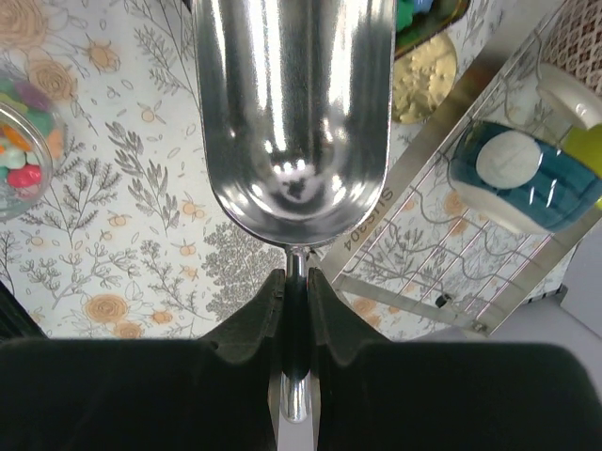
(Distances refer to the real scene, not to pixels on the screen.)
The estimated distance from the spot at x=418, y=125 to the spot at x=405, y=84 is 0.053 metres.
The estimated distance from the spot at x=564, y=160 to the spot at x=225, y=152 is 0.247 metres.
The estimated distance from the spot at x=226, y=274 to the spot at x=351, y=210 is 0.293 metres.
